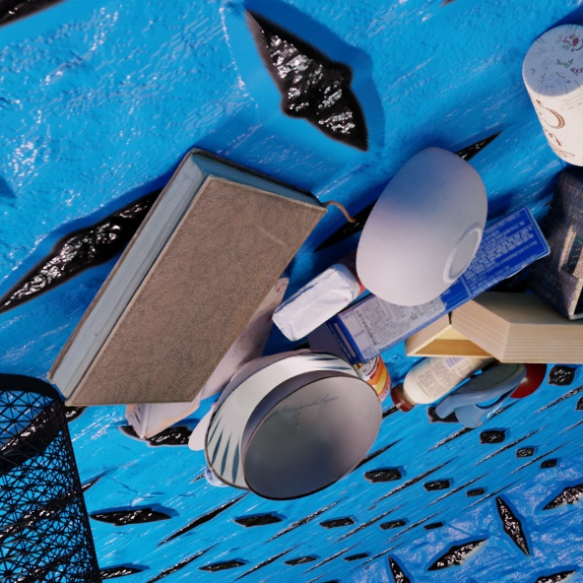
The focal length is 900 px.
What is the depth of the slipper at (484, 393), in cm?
121.7
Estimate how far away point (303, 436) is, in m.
0.832
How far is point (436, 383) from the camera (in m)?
1.200
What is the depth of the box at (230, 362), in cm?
86.3
